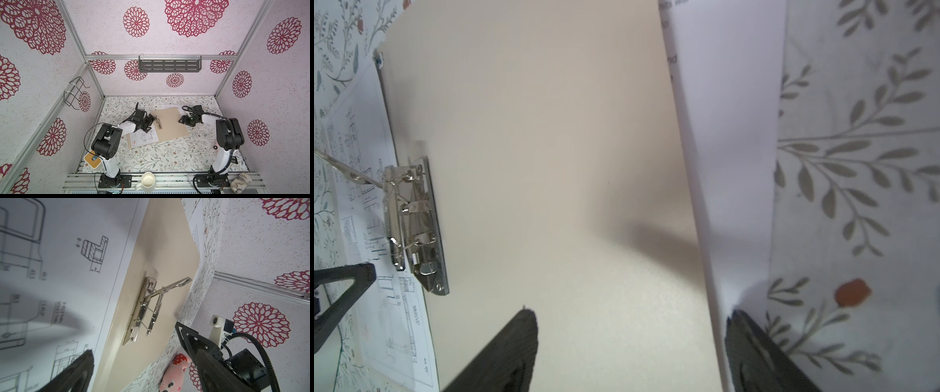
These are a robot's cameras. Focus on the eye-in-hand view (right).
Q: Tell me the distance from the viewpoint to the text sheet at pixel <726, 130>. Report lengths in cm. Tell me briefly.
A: The depth is 9.2 centimeters.
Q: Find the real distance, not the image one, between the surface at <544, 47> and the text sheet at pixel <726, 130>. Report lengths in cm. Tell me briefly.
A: Around 9.8 centimeters, point to point.
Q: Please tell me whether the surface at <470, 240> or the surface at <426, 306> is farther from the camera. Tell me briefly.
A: The surface at <426, 306>, I'd say.
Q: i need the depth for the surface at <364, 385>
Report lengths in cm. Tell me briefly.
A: About 38.0 centimeters from the camera.
